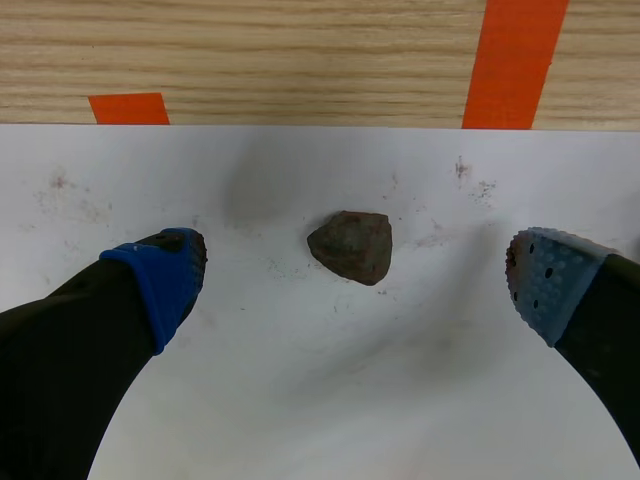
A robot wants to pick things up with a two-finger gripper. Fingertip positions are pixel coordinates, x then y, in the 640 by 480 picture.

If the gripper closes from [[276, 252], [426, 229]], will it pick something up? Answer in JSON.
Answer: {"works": true}

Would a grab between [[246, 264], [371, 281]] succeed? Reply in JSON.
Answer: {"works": false, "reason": "slips"}

